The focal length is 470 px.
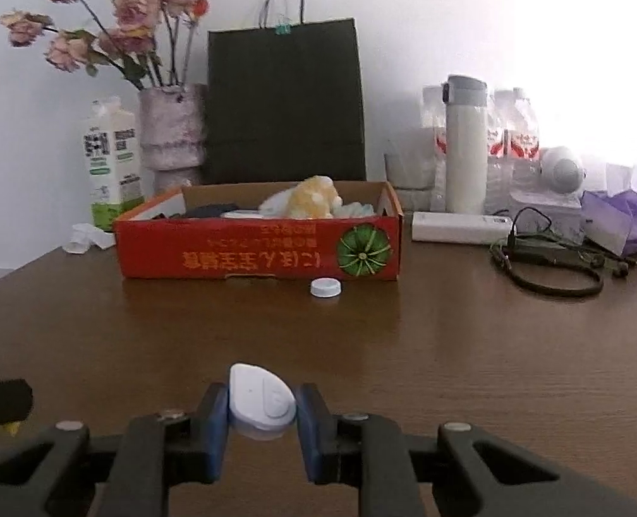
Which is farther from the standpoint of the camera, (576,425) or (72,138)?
(72,138)

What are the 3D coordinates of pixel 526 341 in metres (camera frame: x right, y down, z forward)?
(0.181, 0.069, 0.373)

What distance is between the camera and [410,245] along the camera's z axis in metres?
0.62

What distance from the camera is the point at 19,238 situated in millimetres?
1034

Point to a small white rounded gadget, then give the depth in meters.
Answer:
[262,401], 0.123 meters

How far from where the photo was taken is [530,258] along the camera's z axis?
55.2cm

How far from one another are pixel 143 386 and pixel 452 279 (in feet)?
1.12

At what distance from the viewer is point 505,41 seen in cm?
72.3

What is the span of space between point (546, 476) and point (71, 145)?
3.544 ft

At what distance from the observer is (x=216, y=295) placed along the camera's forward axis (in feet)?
1.57

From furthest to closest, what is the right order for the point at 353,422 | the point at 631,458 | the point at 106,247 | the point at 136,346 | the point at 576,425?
the point at 106,247 > the point at 136,346 > the point at 576,425 > the point at 631,458 > the point at 353,422

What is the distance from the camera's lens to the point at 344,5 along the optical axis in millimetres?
752

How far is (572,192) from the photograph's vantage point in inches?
28.74

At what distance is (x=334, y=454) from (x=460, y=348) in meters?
0.30

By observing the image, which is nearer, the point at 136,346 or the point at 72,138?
the point at 136,346

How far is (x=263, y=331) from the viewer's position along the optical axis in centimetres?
40.3

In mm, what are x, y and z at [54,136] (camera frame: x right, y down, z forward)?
(-594, -289, 928)

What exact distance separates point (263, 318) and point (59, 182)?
0.80m
